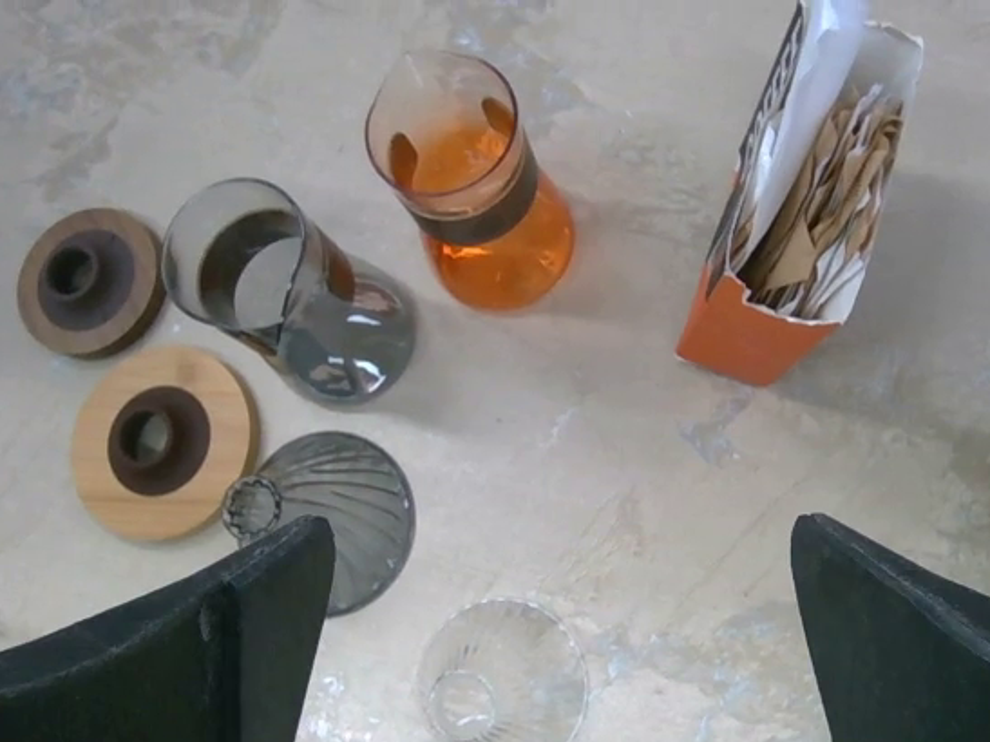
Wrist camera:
Prompt: What's the grasp width for the orange carafe located at x=455, y=161? I need it in millimeters.
Response: about 62 mm

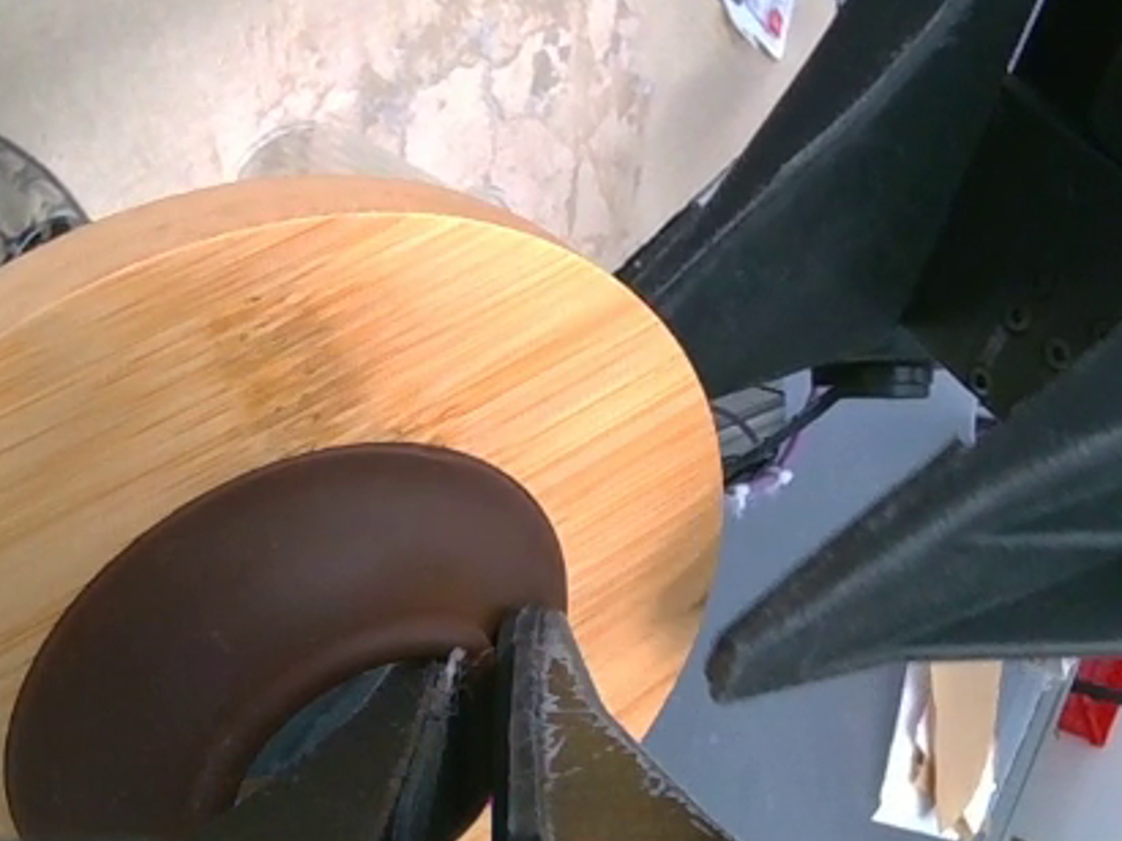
Prompt: What's the grasp width for the dark brown disc located at x=348, y=563? I need it in millimeters.
Response: about 23 mm

